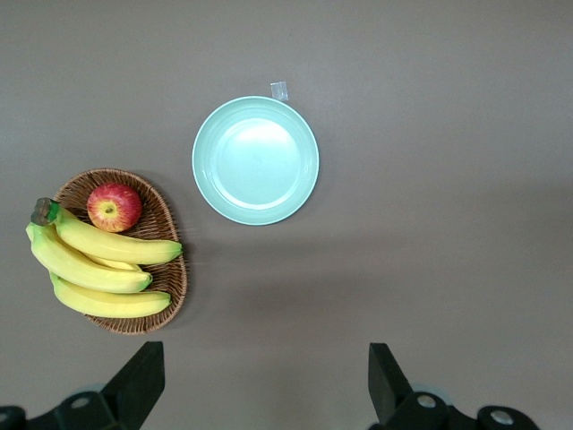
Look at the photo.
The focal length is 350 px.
Q1. With the camera at the origin and axes x right, y down, z forward, what are the coordinates of the red apple in cm?
A1. (-25.9, -1.7, 51.0)

